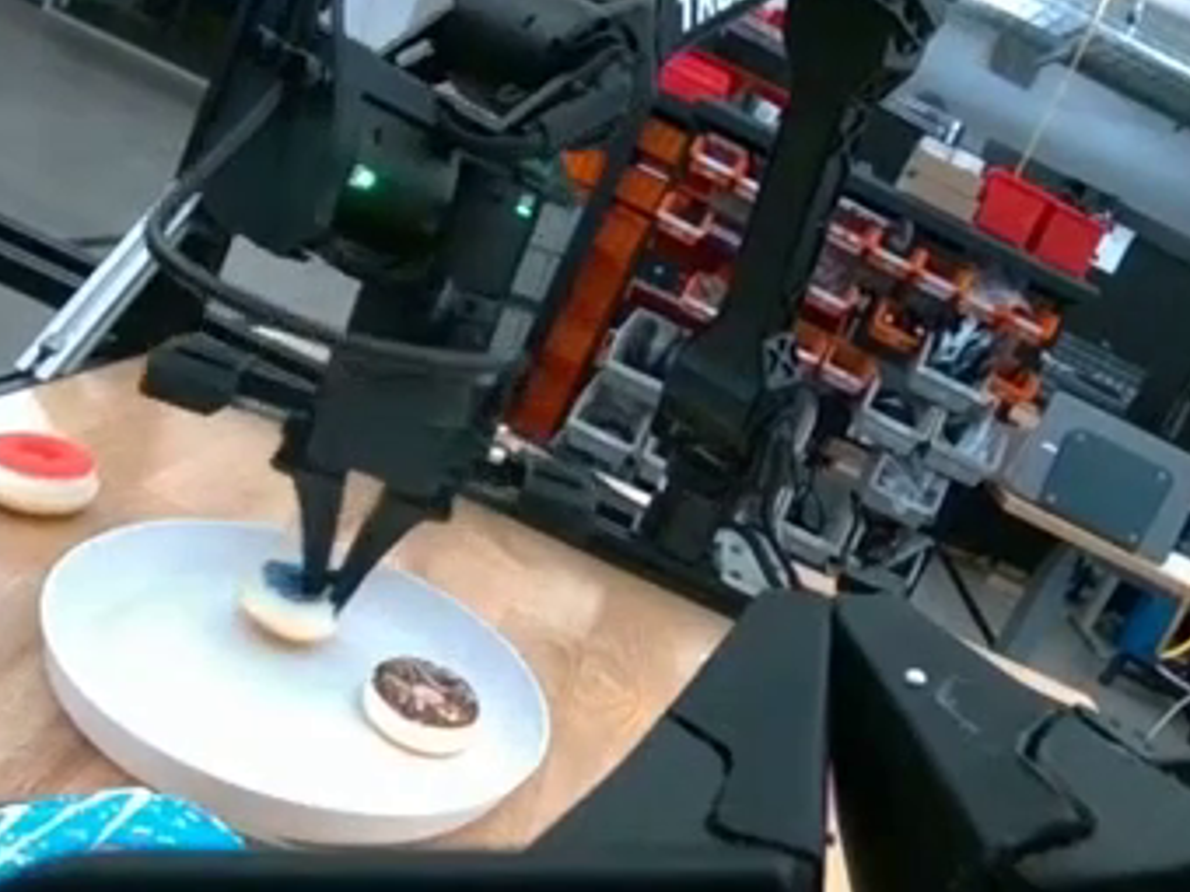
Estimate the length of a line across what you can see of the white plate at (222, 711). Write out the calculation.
True span ≈ 18.4 cm
Edges: (44, 607), (531, 773)
Apparent span = sqrt((531 - 44)^2 + (773 - 607)^2) = 515 px
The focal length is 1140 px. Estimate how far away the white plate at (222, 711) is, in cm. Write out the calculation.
Depth = focal length * true span / apparent span = 1140 * 18.4 / 515 = 40.7 cm
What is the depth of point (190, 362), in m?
0.425
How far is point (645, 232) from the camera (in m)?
2.474
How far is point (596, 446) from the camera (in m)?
2.488
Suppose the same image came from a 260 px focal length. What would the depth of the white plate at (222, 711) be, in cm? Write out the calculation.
Depth = focal length * true span / apparent span = 260 * 18.4 / 515 = 9.3 cm
